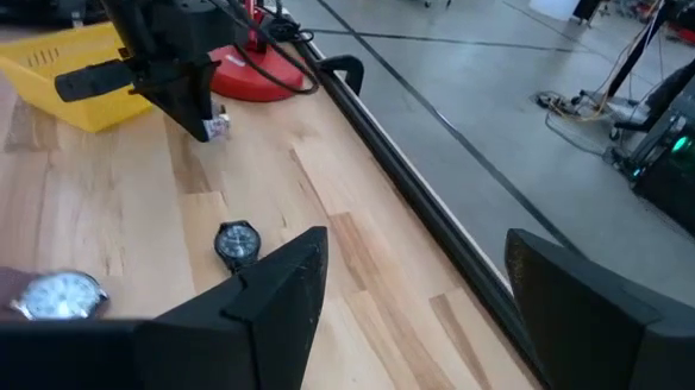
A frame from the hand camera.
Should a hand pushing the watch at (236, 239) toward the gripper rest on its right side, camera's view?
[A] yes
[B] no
[B]
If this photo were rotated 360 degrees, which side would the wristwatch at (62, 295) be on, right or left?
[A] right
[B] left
[B]
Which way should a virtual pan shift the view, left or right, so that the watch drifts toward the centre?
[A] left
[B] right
[A]
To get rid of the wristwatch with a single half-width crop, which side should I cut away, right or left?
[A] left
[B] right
[A]
